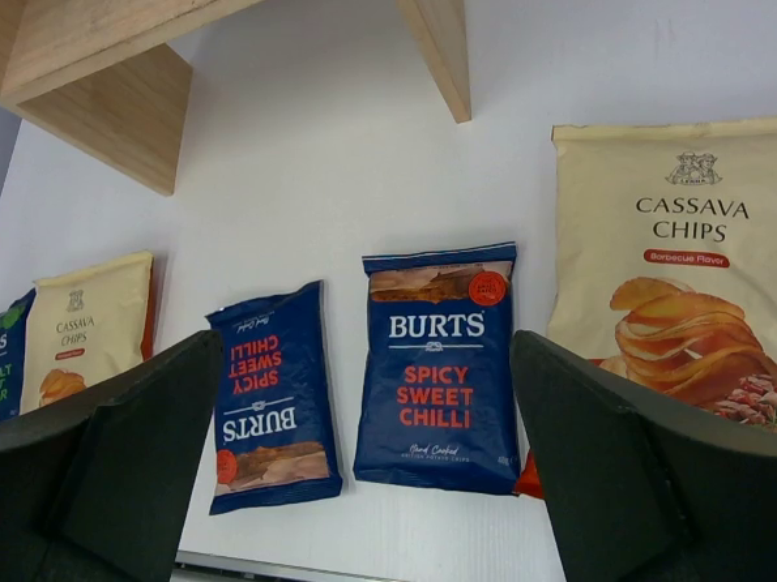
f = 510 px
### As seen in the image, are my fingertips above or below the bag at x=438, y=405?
above

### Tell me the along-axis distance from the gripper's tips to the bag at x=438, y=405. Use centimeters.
10.0 centimeters

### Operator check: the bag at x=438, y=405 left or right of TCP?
right

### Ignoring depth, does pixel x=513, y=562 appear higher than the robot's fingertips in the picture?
no

